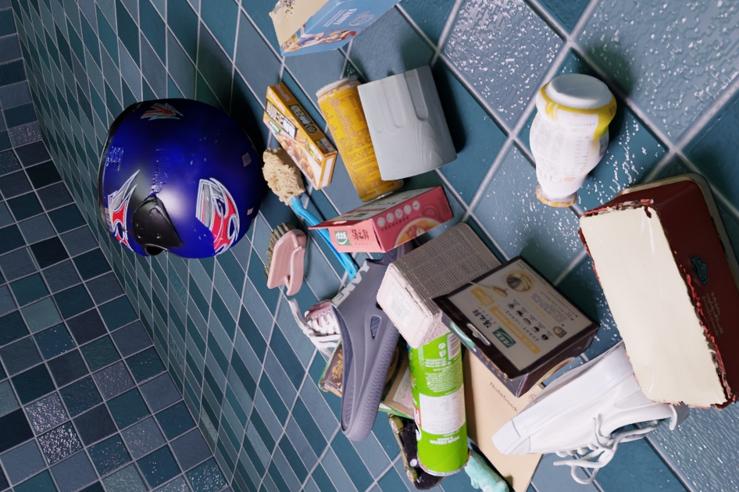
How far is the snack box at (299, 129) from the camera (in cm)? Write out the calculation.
Edges: (266, 94), (332, 177)
True size parallel to the image plane: about 15.4 cm
Size in pixels = sqrt((332 - 266)^2 + (177 - 94)^2) = 106 px
Focal length: about 720 px
Distance = focal length * true size / size in pixels = 720 * 15.4 / 106 = 104.6 cm
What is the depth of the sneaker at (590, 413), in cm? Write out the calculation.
Edges: (499, 452), (632, 366)
True size parallel to the image plane: about 15.4 cm
Size in pixels = sqrt((632 - 499)^2 + (452 - 366)^2) = 158 px
Distance = focal length * true size / size in pixels = 720 * 15.4 / 158 = 70.2 cm
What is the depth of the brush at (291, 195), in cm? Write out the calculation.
Edges: (268, 148), (350, 279)
True size parallel to the image plane: about 23.7 cm
Size in pixels = sqrt((350 - 268)^2 + (279 - 148)^2) = 155 px
Distance = focal length * true size / size in pixels = 720 * 23.7 / 155 = 110.1 cm
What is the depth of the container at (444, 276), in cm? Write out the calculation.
Edges: (389, 319), (487, 247)
True size parallel to the image plane: about 13.5 cm
Size in pixels = sqrt((487 - 389)^2 + (319 - 247)^2) = 122 px
Distance = focal length * true size / size in pixels = 720 * 13.5 / 122 = 79.7 cm
